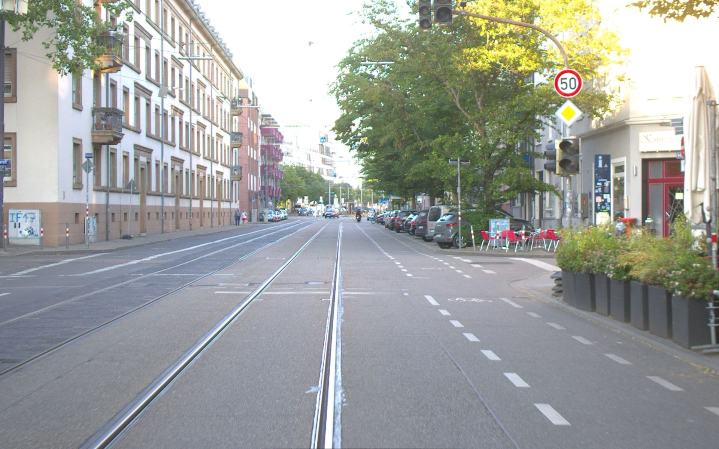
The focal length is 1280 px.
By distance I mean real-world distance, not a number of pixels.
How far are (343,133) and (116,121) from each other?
57.5ft

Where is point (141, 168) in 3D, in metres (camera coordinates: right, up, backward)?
(-10.85, 2.58, -64.51)

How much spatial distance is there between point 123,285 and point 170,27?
53209mm

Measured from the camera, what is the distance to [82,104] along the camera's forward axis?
164 ft

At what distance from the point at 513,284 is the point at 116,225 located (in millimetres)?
35904

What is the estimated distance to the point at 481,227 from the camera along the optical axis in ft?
163

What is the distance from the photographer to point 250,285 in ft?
72.8

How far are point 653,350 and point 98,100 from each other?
4243 cm

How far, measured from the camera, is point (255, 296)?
19824 millimetres

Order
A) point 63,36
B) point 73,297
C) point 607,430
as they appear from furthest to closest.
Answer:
point 63,36
point 73,297
point 607,430

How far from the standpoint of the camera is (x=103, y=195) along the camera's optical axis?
4780 cm

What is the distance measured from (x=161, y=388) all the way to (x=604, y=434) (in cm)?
361

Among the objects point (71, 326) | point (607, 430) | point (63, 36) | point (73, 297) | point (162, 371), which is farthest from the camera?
point (63, 36)

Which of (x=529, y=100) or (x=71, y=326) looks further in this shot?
(x=529, y=100)

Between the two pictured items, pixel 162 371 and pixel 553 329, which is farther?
pixel 553 329

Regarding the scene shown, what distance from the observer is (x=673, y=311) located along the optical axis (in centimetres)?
1571

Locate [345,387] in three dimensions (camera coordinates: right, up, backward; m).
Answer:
(-0.09, -1.33, -10.25)

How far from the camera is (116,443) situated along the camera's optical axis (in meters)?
7.73

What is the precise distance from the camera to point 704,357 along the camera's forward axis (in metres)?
12.8

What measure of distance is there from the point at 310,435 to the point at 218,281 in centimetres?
1551

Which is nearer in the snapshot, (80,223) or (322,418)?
(322,418)

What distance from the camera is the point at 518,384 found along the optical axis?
1043 cm

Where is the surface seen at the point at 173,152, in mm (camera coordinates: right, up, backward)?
(-10766, 3914, -75435)
